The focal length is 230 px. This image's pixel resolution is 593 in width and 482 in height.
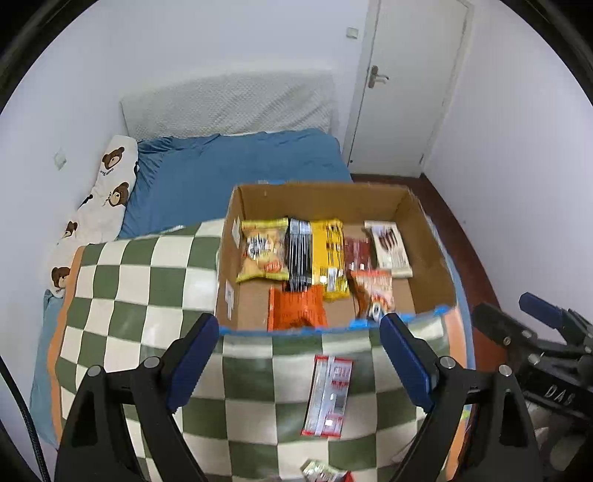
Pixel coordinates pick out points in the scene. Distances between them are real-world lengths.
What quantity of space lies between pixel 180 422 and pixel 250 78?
166.0 cm

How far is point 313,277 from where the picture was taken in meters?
0.369

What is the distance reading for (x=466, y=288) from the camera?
134.7 centimetres

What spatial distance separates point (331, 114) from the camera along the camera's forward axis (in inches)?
56.78

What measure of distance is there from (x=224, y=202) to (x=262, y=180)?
0.233 m

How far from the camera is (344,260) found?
1.364 ft

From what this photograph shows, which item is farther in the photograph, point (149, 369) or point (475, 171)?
point (475, 171)

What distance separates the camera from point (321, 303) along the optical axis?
1.120 ft

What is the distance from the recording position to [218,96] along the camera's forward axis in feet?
3.924

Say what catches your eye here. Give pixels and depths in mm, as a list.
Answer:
- bear-print pillow (107, 189): 897 mm
- open cardboard box (228, 260): 334 mm
- orange pack (296, 310): 327 mm
- blue bed (229, 163): 1186 mm
- red-and-white stick pack (328, 395): 297 mm
- checkered blanket (141, 282): 357 mm

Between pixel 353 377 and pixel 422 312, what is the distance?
0.552ft

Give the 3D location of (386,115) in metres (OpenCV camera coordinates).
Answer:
(0.715, -1.100, 1.512)

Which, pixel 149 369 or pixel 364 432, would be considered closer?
pixel 149 369

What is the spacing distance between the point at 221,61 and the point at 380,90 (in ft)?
3.780

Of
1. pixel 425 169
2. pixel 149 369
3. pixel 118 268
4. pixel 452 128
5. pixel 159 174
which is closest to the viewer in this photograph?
pixel 149 369

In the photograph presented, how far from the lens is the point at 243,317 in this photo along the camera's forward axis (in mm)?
359

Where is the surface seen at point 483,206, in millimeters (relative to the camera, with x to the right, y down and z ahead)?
(1453, -350, 1319)

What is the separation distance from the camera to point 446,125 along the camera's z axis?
149.5 cm
